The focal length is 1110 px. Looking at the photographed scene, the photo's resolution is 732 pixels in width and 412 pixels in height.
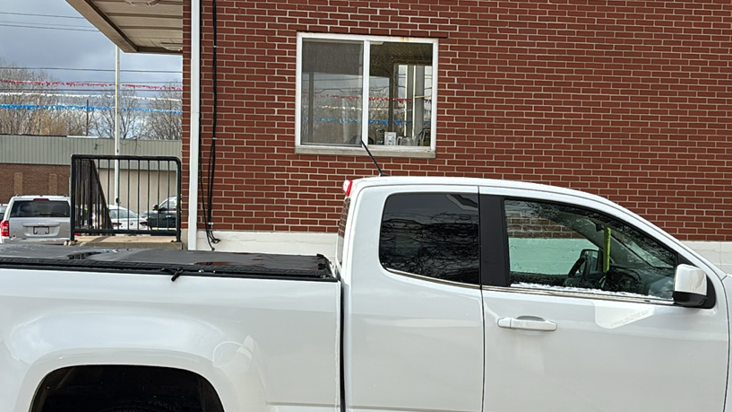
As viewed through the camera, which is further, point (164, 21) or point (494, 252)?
point (164, 21)

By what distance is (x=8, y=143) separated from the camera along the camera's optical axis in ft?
212

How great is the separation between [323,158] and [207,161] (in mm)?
1245

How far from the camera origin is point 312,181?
12.1 meters

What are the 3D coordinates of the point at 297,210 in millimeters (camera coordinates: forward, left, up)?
(12118, 731, -50)

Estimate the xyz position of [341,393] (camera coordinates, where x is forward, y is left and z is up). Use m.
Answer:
(5.43, 0.12, -0.91)

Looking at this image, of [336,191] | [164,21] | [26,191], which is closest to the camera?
[336,191]

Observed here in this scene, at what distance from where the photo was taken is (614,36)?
12.4 meters

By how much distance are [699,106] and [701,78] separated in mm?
319

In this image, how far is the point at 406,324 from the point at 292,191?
22.3 ft

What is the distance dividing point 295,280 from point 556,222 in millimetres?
1434

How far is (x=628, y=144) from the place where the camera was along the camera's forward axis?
1237 cm

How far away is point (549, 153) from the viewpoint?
12.3 metres

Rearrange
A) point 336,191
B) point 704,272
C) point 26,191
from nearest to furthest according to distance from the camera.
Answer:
point 704,272 → point 336,191 → point 26,191

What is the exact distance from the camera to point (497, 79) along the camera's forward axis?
12286 millimetres

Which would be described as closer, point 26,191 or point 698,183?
point 698,183

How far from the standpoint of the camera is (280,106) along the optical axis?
12130mm

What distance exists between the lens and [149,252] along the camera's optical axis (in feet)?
21.0

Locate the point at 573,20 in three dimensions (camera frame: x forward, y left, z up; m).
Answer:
(12.33, -2.32, 2.07)

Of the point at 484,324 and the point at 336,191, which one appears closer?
the point at 484,324

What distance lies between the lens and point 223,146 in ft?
39.7

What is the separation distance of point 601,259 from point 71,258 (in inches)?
106

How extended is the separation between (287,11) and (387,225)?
693 centimetres
